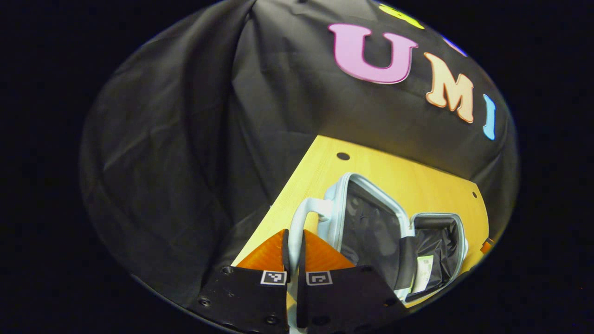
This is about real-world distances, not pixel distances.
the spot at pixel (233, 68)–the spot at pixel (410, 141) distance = 90.0 centimeters
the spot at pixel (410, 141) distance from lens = 52.7 centimeters
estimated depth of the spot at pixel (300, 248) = 10.7 centimeters
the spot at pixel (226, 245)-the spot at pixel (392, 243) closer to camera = the spot at pixel (392, 243)
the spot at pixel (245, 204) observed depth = 89.8 centimeters
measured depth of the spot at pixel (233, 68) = 48.1 centimeters
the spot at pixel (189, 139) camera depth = 42.5 centimeters
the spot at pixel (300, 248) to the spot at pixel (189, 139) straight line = 54.0 centimeters
